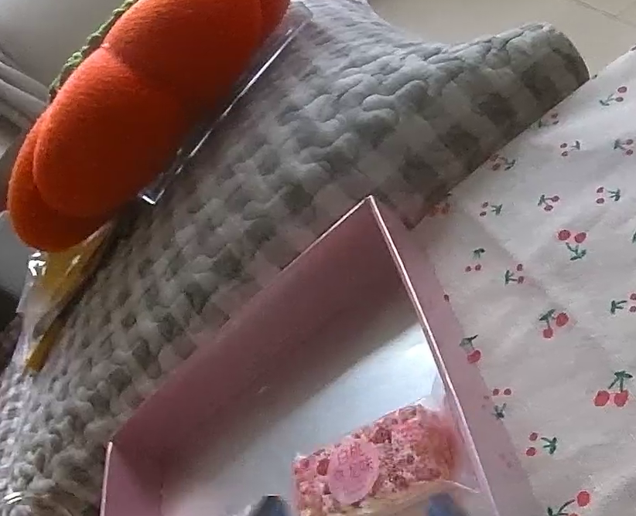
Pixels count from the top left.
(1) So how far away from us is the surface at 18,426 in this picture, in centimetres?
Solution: 49.1 cm
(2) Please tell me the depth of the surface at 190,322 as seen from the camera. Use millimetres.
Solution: 371 mm
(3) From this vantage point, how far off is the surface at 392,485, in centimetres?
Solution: 20.5 cm
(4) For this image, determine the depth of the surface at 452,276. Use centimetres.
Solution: 28.9 cm
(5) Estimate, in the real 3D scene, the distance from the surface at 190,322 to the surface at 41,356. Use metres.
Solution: 0.259 m
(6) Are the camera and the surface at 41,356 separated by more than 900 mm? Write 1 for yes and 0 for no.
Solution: 0
